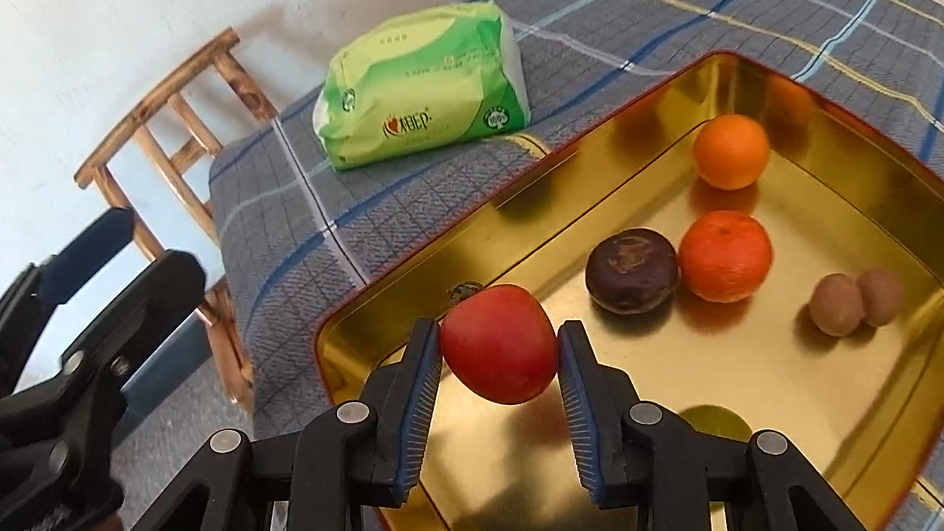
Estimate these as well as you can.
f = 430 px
I'm about to grab the red tomato-like fruit at (496, 336). How wide is it? -> About 3.0 centimeters.
The red tomato-like fruit at (496, 336) from the grey plaid cloth at (628, 4), distance? -> About 33.2 centimeters.
Report the depth value at the dark brown fruit at (633, 267). -> About 15.9 centimeters.
